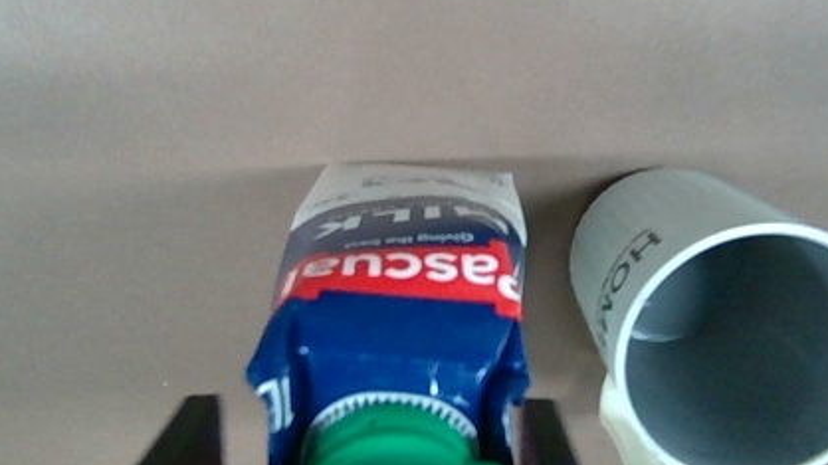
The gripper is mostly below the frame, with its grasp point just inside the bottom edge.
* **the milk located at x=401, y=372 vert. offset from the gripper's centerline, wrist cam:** Up 3.1 centimetres.
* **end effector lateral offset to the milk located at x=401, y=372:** Right 0.8 centimetres.
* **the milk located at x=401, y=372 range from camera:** 13.0 centimetres.
